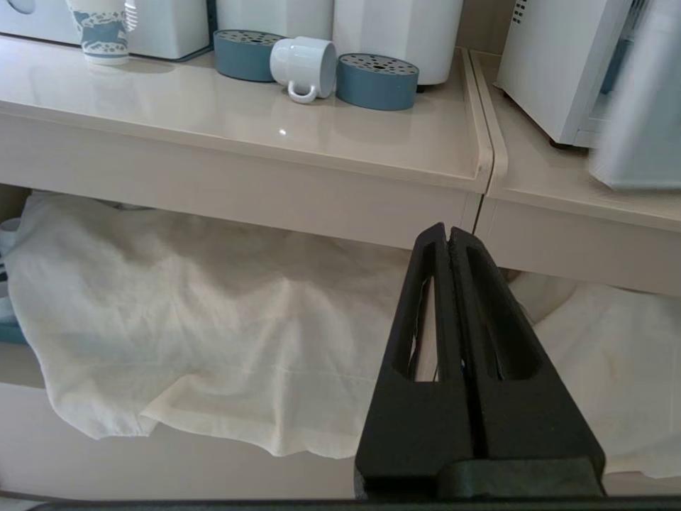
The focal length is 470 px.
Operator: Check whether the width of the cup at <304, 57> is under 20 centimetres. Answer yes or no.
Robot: Yes.
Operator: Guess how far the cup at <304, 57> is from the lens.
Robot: The cup at <304, 57> lies at roughly 60.4 centimetres from the camera.
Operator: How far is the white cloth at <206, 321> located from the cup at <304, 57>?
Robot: A straight line from the white cloth at <206, 321> to the cup at <304, 57> would be 44.0 centimetres long.
